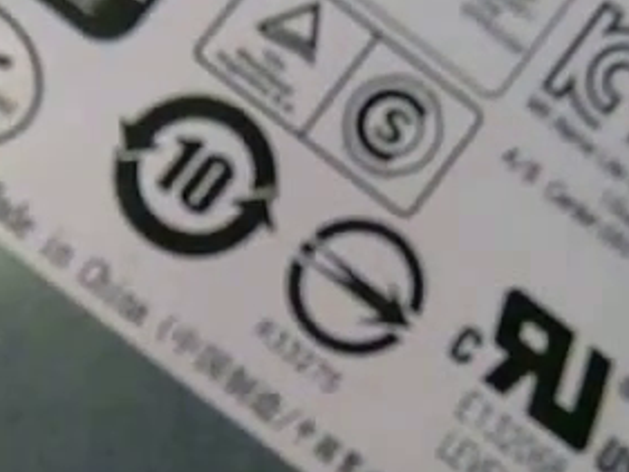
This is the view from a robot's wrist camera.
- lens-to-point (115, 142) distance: 3.8 cm
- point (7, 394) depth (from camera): 3.6 cm
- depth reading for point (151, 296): 3.7 cm
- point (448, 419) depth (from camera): 3.8 cm
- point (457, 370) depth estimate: 3.8 cm
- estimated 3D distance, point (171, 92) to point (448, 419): 1.8 cm
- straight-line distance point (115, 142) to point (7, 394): 1.2 cm
